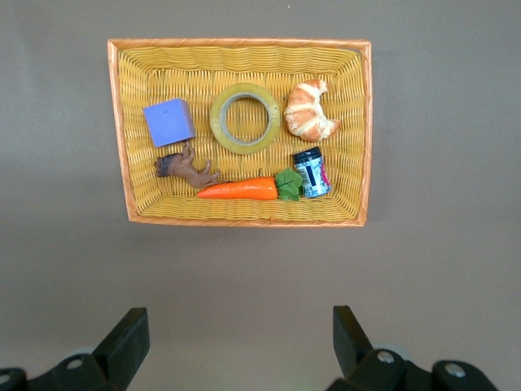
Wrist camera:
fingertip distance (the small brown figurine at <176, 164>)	0.400 metres
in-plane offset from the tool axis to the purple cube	Left 0.129 metres, up 0.139 metres
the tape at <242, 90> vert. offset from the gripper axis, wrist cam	Up 0.188 metres
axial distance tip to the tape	0.357 metres
